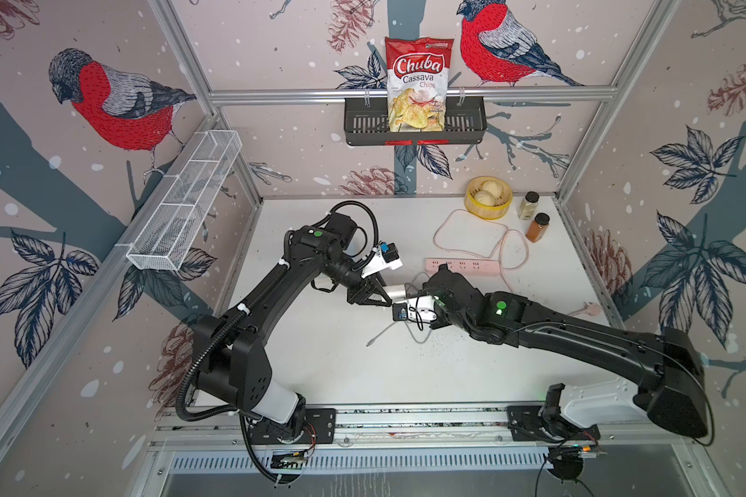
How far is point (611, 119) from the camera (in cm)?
99.5
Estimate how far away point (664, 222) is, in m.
0.81
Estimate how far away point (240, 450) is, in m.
0.72
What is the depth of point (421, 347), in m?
0.87
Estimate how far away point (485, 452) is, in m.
0.72
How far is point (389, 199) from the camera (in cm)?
125.7
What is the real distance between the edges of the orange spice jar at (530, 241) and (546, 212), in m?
0.11
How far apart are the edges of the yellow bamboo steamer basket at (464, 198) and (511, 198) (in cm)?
17.9
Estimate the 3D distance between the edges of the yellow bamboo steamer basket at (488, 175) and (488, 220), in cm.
18.0
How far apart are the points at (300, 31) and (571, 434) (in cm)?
112.4
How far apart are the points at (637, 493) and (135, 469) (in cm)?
107.8
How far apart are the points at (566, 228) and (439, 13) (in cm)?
81.6
